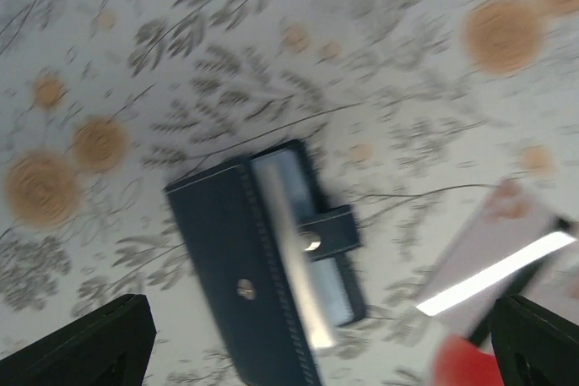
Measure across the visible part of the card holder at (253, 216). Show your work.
Actual span ≈ 8.0 cm
Edges: (207, 298), (358, 238)
Span in pixels = √((358 − 207)² + (298 − 238)²) = 162 px
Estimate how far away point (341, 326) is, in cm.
20.1
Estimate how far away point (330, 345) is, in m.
0.179
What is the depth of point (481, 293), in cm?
19.9
